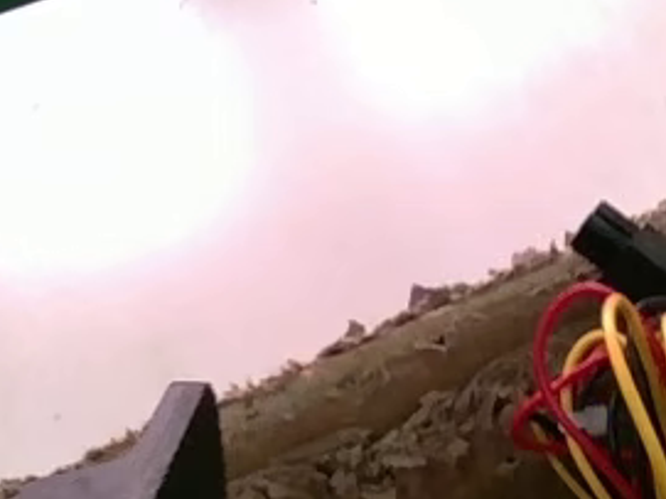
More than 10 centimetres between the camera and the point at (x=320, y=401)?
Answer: Yes
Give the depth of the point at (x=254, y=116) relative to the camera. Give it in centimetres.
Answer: 73.0 centimetres
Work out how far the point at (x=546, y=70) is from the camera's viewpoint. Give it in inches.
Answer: 27.3 inches
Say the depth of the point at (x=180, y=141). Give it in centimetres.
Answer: 72.8 centimetres
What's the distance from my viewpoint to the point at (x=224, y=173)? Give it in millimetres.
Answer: 695 millimetres
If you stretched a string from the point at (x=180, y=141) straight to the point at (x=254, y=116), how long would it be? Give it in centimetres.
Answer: 5.1 centimetres
